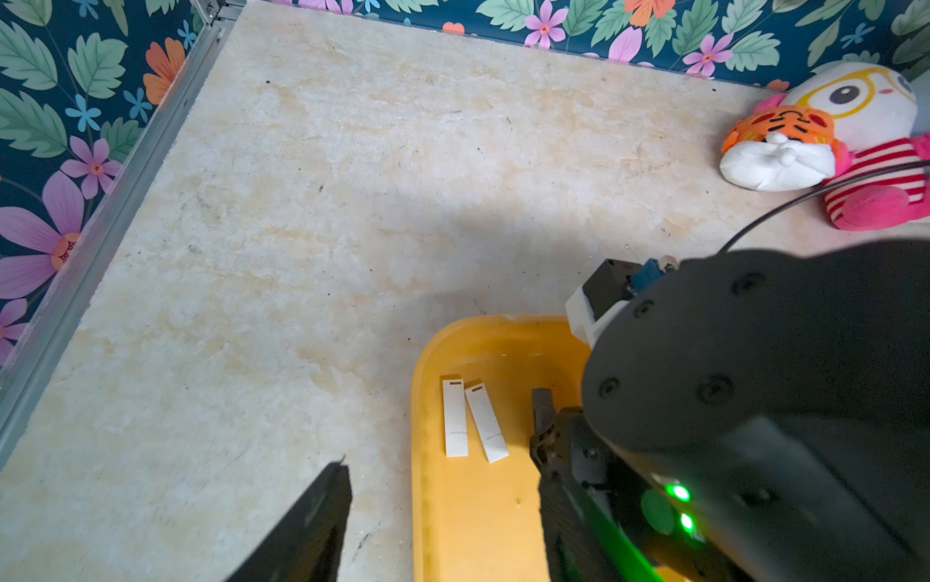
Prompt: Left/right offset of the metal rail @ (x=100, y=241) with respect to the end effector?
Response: Left 0.348 metres

